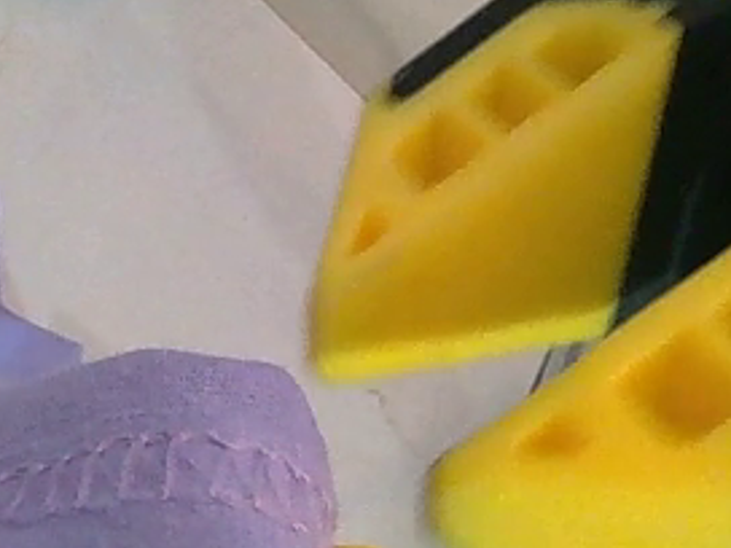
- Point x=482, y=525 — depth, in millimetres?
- ~115 millimetres
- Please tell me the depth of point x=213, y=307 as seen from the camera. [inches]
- ~19.2 inches
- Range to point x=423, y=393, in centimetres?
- ~54.8 centimetres
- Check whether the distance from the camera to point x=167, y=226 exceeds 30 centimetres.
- yep
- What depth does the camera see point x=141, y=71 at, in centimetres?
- ~54.4 centimetres
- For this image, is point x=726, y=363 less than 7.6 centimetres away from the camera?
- nope
